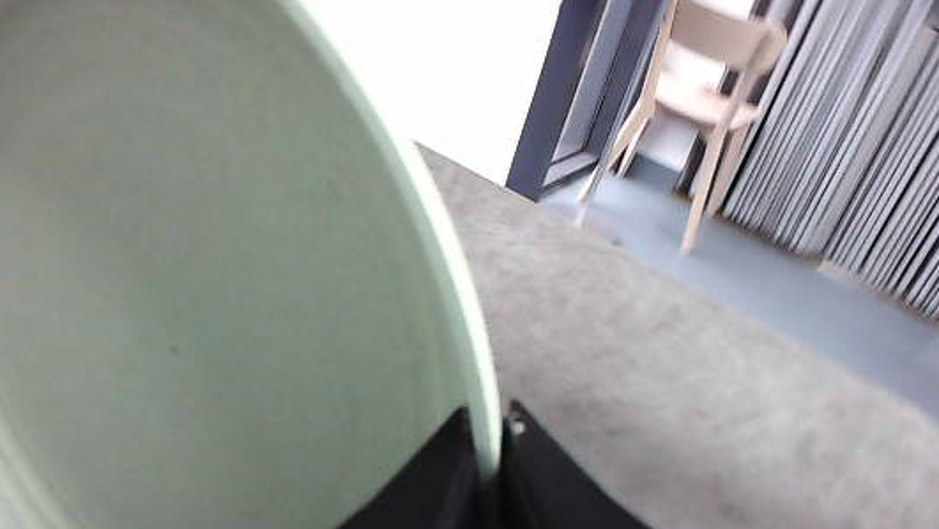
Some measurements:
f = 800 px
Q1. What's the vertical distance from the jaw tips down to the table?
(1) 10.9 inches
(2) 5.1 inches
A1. (1)

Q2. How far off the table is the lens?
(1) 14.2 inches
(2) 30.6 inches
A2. (1)

